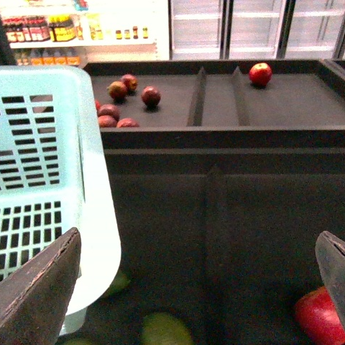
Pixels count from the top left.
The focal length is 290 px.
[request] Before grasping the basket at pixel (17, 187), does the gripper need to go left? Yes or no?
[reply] Yes
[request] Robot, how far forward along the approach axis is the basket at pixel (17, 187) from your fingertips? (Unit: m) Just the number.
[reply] 0.280
